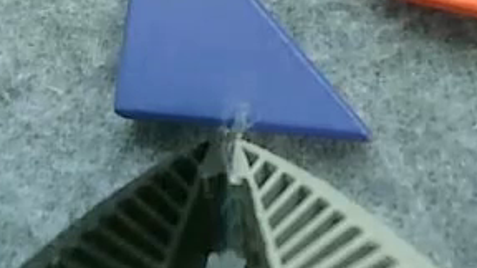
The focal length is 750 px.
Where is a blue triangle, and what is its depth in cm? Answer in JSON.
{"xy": [207, 58], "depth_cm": 13.3}
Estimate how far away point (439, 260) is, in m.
0.132
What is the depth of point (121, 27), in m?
0.146
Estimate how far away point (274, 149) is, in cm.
13.8
